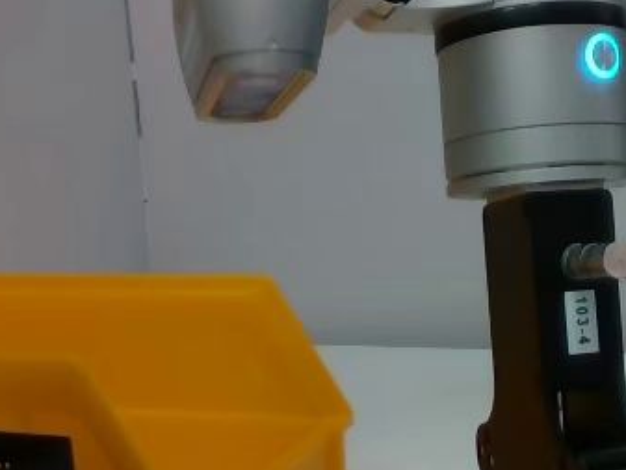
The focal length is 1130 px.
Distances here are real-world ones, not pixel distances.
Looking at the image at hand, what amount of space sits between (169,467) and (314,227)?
1.314 feet

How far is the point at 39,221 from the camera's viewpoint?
770 mm

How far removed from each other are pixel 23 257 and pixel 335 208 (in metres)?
0.238

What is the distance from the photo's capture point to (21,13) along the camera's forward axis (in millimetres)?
758

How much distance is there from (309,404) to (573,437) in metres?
0.194

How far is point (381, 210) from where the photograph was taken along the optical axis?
2.814 ft

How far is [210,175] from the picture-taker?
898 millimetres

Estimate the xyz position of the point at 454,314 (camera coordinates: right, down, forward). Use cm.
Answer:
(10.7, 6.1, 85.2)

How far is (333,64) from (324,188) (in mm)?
94

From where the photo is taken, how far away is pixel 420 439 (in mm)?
621

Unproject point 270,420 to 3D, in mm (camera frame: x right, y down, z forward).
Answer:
(-18, 79, 478)

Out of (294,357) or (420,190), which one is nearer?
(294,357)

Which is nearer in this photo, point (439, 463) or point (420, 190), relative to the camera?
point (439, 463)

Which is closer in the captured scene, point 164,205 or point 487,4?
point 487,4

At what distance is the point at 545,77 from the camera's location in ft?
0.954

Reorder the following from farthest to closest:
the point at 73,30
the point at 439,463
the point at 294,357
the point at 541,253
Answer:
1. the point at 73,30
2. the point at 439,463
3. the point at 294,357
4. the point at 541,253

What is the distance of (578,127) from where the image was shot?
290mm

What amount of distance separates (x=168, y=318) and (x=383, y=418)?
0.215 metres

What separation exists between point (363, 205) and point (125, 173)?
184 millimetres

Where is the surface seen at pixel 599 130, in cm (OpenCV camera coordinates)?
(7.4, -2.7, 29.2)

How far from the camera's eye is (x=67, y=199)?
806 mm

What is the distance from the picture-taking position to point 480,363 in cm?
77.3

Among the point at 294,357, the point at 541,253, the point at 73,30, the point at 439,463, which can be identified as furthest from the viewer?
the point at 73,30
